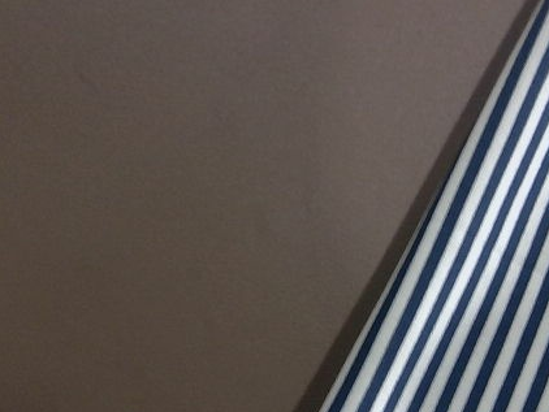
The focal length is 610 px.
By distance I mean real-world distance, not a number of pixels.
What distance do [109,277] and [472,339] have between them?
96 millimetres

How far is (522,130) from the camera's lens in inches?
6.18

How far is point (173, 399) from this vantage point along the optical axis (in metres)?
0.157

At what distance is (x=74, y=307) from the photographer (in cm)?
16.1

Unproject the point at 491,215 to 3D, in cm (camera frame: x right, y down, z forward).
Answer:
(5.6, 0.2, 15.4)

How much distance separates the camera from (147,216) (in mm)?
163

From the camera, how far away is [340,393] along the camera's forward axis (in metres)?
0.152

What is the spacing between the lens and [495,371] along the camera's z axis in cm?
15.0

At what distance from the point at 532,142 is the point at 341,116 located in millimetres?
51

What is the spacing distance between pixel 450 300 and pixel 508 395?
0.092ft

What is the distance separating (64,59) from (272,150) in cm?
6.2

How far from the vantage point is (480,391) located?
149 millimetres

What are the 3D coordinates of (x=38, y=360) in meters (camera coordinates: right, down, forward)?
(-0.062, 0.041, 0.160)

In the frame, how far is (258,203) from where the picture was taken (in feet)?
0.531

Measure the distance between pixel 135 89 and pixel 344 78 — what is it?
5.6 centimetres

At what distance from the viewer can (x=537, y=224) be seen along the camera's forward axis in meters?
0.154

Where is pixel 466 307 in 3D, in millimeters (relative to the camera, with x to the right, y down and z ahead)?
(49, 26, 152)

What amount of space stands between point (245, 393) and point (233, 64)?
8.8 centimetres
